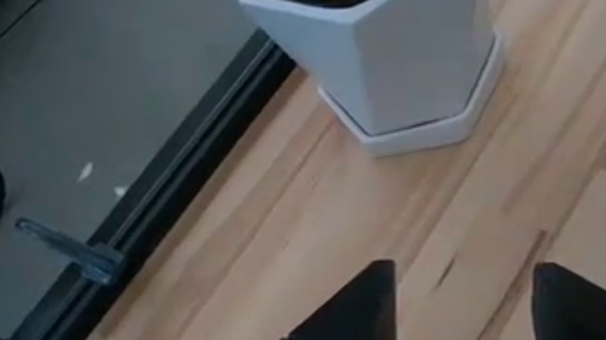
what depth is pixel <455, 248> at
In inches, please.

13.8 in.

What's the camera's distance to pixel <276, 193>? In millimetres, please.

Its depth is about 432 mm.

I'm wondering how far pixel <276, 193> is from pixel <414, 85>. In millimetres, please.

Roughly 137 mm.

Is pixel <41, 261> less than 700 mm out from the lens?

No

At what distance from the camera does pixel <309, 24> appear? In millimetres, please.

Somewhere near 305 mm.

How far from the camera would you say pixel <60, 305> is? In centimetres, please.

44.2 cm or so.

